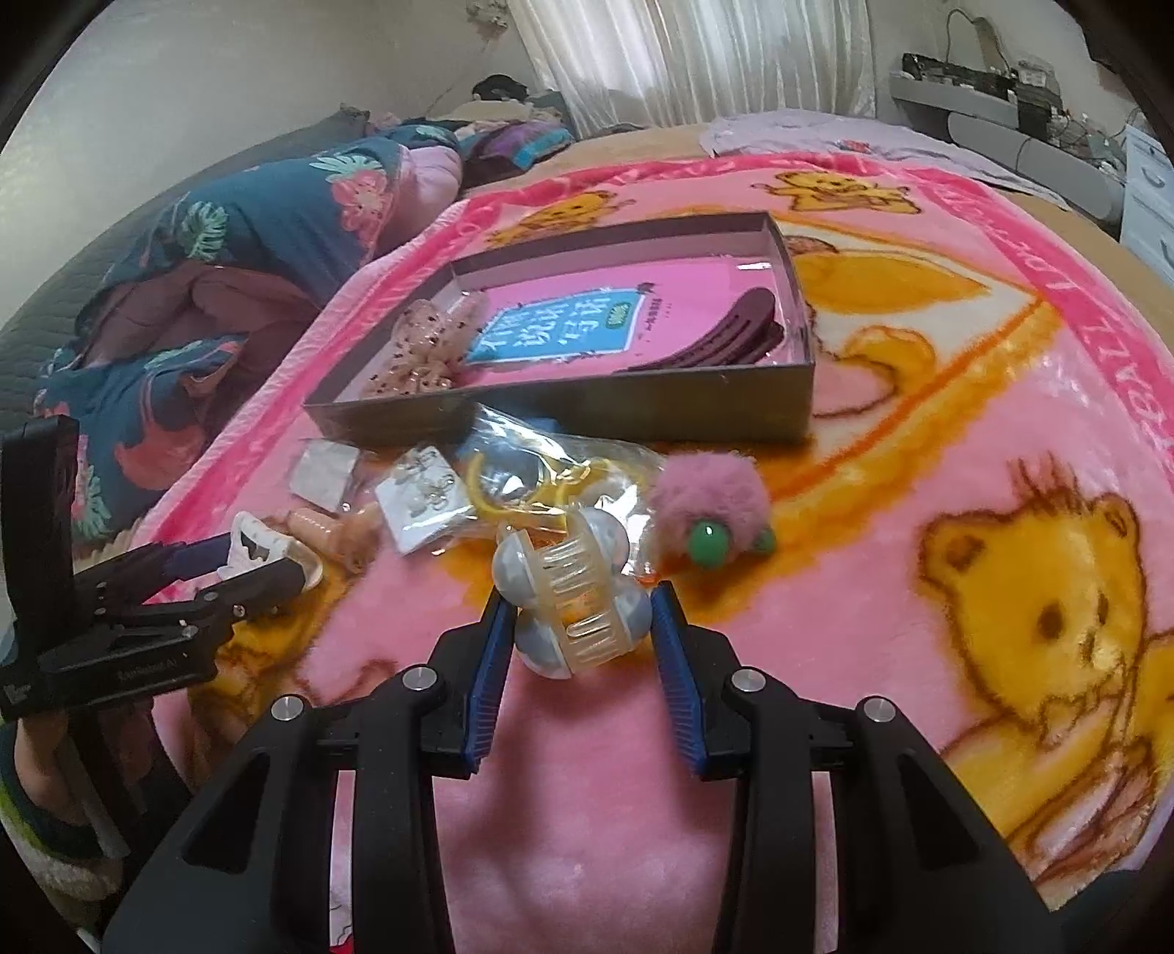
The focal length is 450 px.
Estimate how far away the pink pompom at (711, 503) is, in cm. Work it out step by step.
Physical size ≈ 3.8 cm
Edge pixels: (650, 502), (769, 505)
Size in pixels = √((769 - 650)² + (505 - 502)²) = 119 px
Depth = focal length × physical size / size in pixels = 450 × 3.8 / 119 = 14.4 cm
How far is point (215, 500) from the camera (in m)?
0.314
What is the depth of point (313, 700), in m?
0.147
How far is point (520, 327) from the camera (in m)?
0.310
